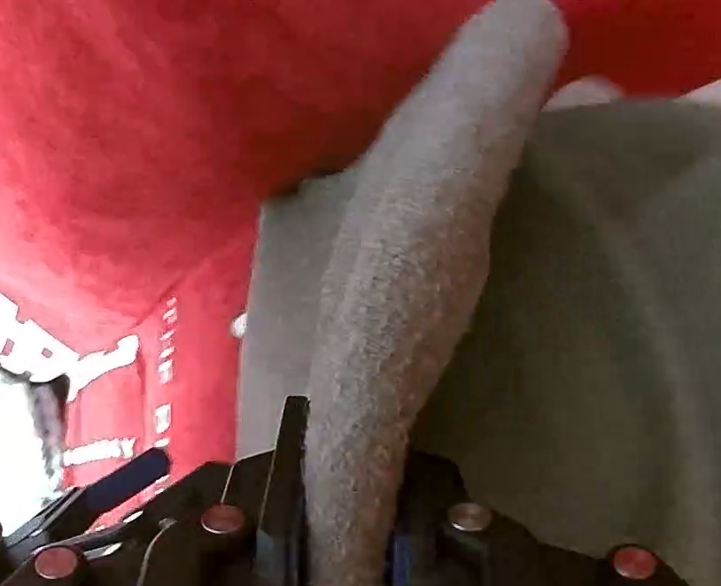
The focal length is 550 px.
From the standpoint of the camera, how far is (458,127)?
0.103m

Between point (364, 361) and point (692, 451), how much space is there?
8.5cm

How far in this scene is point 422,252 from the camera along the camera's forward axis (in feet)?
0.316

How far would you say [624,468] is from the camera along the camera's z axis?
4.66 inches

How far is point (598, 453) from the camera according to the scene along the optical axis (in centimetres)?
12.4

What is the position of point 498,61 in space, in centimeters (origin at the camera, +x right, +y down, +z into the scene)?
(3.0, -5.0, 10.8)

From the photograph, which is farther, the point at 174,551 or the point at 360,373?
the point at 360,373

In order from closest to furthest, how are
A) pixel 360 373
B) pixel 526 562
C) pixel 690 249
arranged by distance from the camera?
pixel 526 562 → pixel 360 373 → pixel 690 249

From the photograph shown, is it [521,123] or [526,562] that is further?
[521,123]

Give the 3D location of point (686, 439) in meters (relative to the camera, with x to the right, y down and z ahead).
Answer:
(0.078, 0.036, 0.110)

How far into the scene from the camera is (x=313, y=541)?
0.259 ft

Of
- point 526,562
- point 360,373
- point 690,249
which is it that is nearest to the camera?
point 526,562

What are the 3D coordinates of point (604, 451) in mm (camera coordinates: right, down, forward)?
(61, 40, 123)

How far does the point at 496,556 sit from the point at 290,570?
0.029 m

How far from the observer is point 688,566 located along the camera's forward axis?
3.93 inches

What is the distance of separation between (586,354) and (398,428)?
69mm

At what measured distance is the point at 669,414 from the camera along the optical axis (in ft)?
0.375

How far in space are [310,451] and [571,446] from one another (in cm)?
7.5

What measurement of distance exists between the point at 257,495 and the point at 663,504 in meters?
0.095

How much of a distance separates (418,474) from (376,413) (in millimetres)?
15

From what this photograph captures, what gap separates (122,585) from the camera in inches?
2.61

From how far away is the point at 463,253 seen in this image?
9.8 cm
